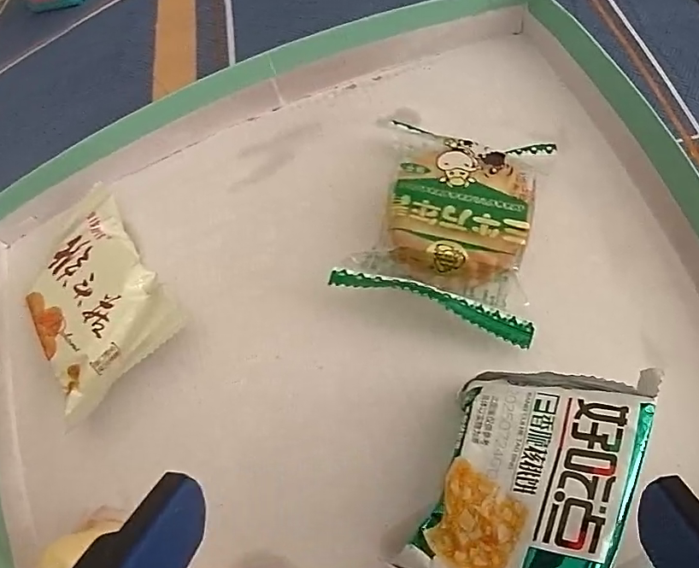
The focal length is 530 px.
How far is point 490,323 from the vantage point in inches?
6.26

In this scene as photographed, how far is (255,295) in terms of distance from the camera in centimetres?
19.2

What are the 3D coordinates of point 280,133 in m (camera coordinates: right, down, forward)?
(-0.031, -0.065, 0.221)

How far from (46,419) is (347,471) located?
13.2 cm

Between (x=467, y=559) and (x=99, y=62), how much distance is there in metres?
0.315

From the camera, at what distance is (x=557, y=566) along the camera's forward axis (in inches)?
4.19

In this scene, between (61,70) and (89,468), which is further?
(61,70)

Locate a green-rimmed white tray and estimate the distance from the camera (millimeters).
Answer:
[255,68], 208 millimeters

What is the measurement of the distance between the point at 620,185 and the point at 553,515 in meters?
0.132

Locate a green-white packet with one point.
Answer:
(537, 491)

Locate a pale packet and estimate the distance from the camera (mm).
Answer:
[101,303], 183 mm

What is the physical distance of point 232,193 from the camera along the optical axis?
213mm

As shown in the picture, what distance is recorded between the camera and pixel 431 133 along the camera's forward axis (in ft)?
0.670

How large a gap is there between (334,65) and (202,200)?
0.081 metres

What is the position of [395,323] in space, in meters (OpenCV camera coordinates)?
(0.016, 0.013, 0.178)

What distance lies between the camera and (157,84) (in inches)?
9.96

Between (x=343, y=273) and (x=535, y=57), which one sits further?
(x=535, y=57)

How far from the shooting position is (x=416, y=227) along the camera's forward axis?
6.46 inches

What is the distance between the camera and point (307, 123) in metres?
0.221

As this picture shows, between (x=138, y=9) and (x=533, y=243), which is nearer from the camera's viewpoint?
(x=533, y=243)
